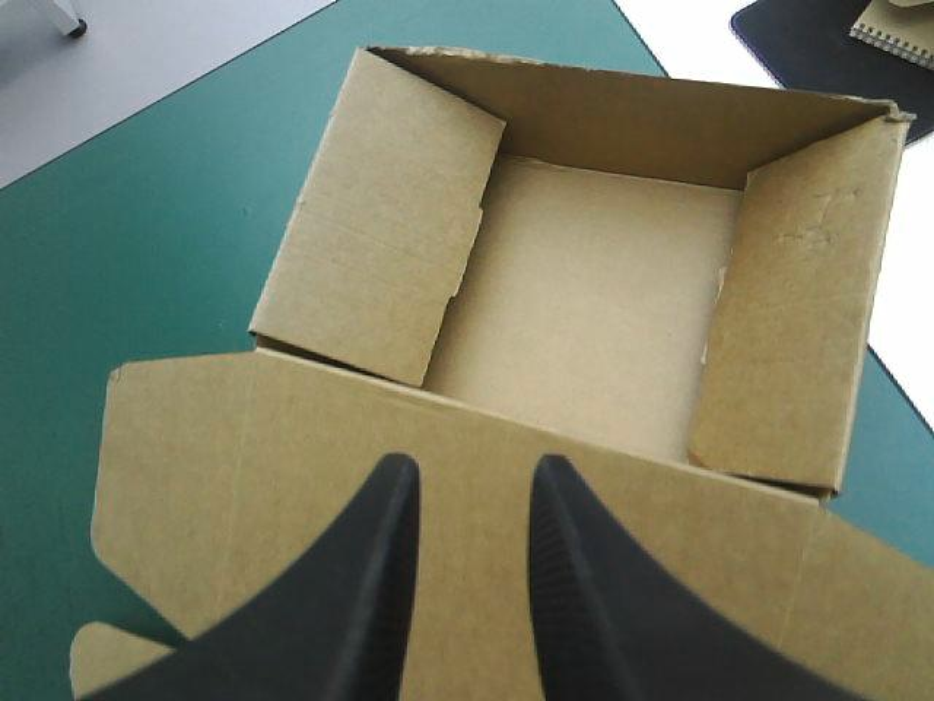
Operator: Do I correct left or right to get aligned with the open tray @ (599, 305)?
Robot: Right.
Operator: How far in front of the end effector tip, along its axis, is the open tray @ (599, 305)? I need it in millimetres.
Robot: 305 mm.
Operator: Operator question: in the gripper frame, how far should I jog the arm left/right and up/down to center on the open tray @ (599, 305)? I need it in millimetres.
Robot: 78 mm right, 74 mm down.
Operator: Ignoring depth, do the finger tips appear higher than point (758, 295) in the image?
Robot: No.
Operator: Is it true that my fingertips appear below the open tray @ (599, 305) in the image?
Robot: Yes.
